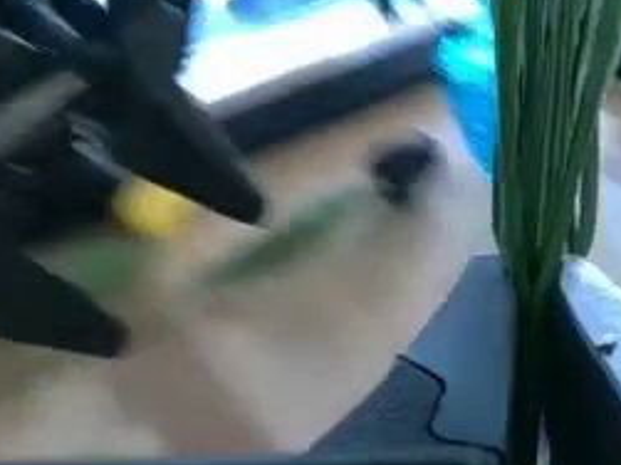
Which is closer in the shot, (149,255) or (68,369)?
(68,369)

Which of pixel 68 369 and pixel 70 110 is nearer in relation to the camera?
pixel 70 110

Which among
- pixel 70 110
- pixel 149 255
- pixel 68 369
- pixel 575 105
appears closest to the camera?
pixel 575 105

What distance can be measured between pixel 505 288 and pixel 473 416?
3.1 centimetres

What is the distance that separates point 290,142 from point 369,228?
0.164 meters

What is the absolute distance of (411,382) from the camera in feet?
0.236

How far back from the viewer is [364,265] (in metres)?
0.440

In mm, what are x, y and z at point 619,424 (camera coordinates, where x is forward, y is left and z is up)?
(65, -26, -16)

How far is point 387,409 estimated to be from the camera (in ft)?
0.220

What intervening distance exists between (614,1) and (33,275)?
0.178 meters

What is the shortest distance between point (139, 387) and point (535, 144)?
0.344 metres

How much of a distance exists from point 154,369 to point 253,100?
0.958ft

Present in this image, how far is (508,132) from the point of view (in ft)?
0.312

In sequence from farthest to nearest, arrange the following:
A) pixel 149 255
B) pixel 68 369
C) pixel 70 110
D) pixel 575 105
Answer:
pixel 149 255
pixel 68 369
pixel 70 110
pixel 575 105

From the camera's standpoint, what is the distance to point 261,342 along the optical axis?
0.410 m

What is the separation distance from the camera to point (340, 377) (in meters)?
0.370

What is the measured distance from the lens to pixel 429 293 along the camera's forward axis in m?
0.404

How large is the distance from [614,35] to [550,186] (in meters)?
0.020

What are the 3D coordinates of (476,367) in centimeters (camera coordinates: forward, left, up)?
(7.3, -1.5, -1.2)

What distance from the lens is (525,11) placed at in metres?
0.090

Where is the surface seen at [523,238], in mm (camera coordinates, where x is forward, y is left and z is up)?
(97, -26, -1)

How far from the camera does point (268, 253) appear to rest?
1.585 feet
